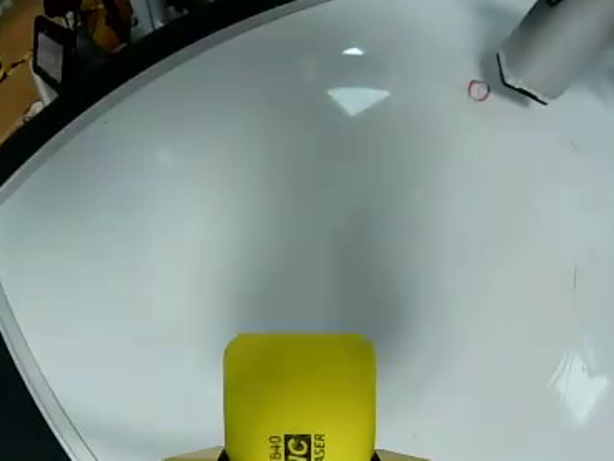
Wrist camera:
Between pixel (x=526, y=356) and pixel (x=331, y=378), which is further from where the shot was taken?
a) pixel (x=526, y=356)
b) pixel (x=331, y=378)
-> a)
Depth reading at pixel (x=468, y=95)?
a) 0.485 m
b) 0.063 m
c) 0.245 m
d) 0.124 m
-> c)
What depth would a depth sensor at the camera report for pixel (x=396, y=371)?
a) 0.176 m
b) 0.406 m
c) 0.616 m
d) 0.268 m
-> a)
Estimate the distance between the camera and pixel (x=242, y=143).
a) 0.432 m
b) 0.212 m
-> b)
Tell me the distance from the viewpoint to pixel (x=331, y=435).
a) 0.164 m
b) 0.087 m
-> b)
From the camera, how far is pixel (x=446, y=405)?
a) 0.768 m
b) 0.363 m
c) 1.623 m
d) 0.172 m
-> d)
